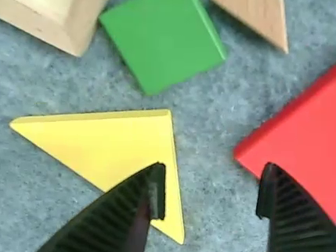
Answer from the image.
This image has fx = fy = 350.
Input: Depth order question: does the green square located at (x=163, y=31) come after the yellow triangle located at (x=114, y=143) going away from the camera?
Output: no
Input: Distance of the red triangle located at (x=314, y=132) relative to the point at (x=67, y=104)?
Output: 104 mm
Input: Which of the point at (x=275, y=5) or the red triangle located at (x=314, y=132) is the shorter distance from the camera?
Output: the point at (x=275, y=5)
